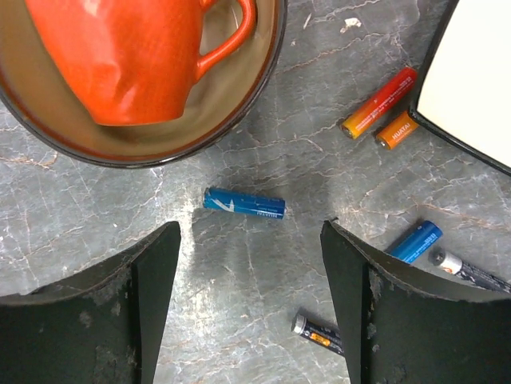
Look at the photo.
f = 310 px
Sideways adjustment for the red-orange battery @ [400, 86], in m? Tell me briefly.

That's 0.074 metres to the right.

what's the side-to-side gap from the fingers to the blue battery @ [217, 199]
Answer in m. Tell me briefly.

Roughly 0.016 metres to the left for the blue battery @ [217, 199].

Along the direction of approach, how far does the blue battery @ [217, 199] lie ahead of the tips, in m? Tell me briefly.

0.018 metres along the approach axis.

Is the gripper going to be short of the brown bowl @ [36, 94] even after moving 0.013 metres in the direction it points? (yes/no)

Yes.

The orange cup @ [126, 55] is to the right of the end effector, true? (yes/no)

No.

